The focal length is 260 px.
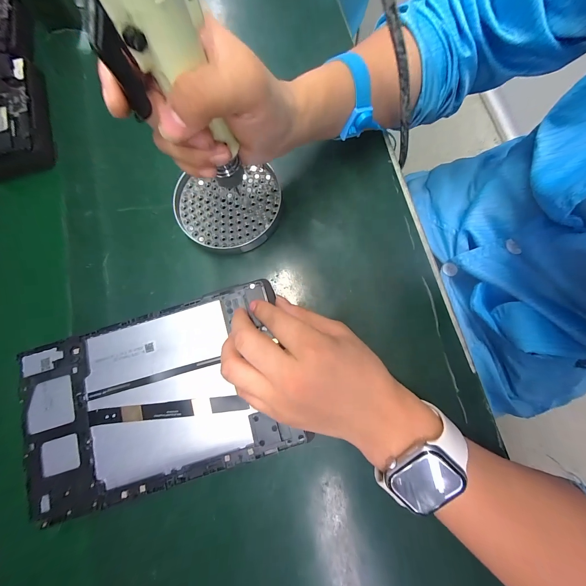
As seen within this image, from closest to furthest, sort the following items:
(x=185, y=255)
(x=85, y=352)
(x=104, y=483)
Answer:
(x=104, y=483) < (x=85, y=352) < (x=185, y=255)

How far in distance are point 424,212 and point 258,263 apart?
11.55 inches

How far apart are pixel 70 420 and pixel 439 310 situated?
0.363 m

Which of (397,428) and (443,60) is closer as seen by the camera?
(397,428)

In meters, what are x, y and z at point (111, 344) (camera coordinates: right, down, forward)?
(-0.172, 0.048, 0.244)

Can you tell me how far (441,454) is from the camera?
0.169m

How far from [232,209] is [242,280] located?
7.9 centimetres

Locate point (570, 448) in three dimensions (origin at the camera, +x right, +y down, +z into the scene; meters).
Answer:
(0.901, 0.503, 0.839)

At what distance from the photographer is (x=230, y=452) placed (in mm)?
222

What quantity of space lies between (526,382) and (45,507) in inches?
20.56

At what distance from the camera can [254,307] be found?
22.5cm

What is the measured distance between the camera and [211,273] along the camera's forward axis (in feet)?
0.940

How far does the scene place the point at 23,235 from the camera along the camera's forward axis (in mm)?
367

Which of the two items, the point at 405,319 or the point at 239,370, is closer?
the point at 239,370

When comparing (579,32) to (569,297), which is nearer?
(579,32)

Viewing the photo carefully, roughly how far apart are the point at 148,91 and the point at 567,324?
0.409m

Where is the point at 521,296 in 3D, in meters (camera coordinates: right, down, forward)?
(0.252, 0.004, 0.286)

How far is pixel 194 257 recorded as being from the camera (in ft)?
0.949

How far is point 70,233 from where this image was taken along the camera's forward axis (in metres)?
0.297

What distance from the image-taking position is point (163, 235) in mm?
292

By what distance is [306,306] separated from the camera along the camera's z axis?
0.879ft

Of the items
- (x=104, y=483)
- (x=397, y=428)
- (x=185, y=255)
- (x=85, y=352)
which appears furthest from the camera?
(x=185, y=255)

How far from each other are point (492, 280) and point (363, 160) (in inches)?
8.16
